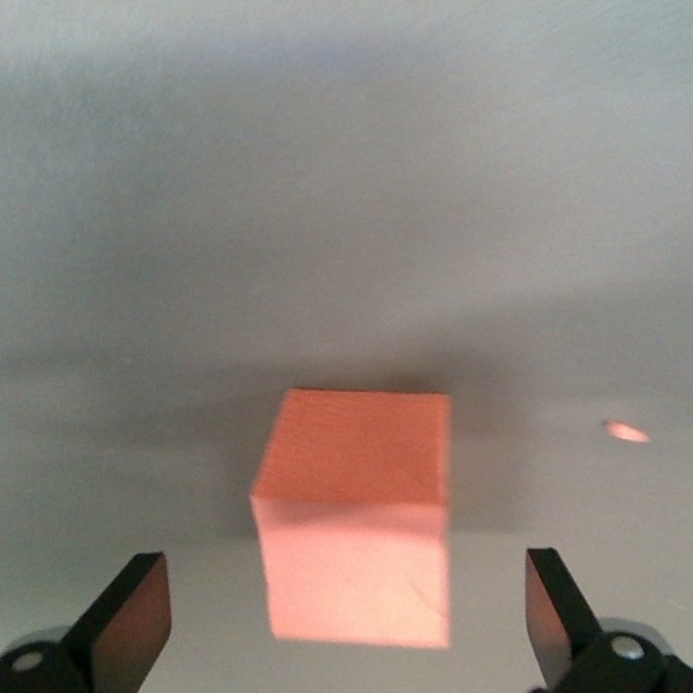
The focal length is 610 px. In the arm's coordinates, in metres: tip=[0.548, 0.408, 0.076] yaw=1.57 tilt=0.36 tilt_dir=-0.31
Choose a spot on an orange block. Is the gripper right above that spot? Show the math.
Orange block: pixel (350, 483)
Spot straight below the gripper: (358, 509)
Offset right in the image ≈ -0.004 m
Offset up in the image ≈ 0.003 m
Image right, in the arm's axes = (cos(yaw), sin(yaw)) = (cos(1.57), sin(1.57)) = (0.001, 1.000)
Image up, in the arm's axes = (-sin(yaw), cos(yaw)) = (-1.000, 0.001)
Move = offset right * image right + offset up * image up = -0.004 * (0.001, 1.000) + 0.003 * (-1.000, 0.001) = (-0.003, -0.004) m
Target = tip + move = (0.548, 0.408) + (-0.003, -0.004) = (0.545, 0.404) m
Length of the move = sqrt((-0.003)^2 + (-0.004)^2) = 0.005 m
Lined up (within 0.02 m)? 0.005 < 0.02, so yes
